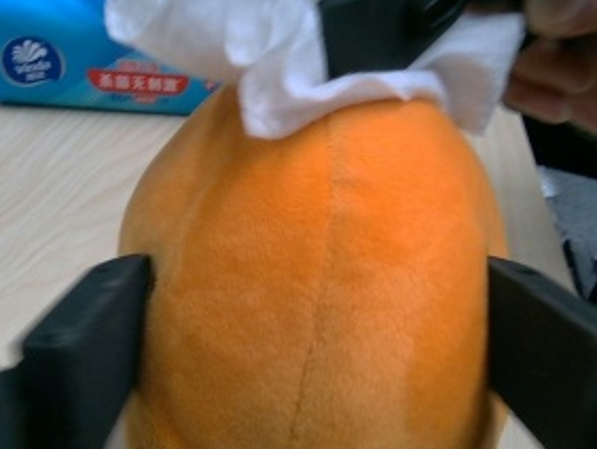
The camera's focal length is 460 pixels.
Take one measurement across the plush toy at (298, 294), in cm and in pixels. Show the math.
Actual size ≈ 5.8 cm
Edge pixels: (151, 294), (485, 294)
Size in the image = 485 − 151 = 334 px
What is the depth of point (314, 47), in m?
0.088
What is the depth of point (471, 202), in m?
0.082
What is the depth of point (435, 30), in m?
0.100
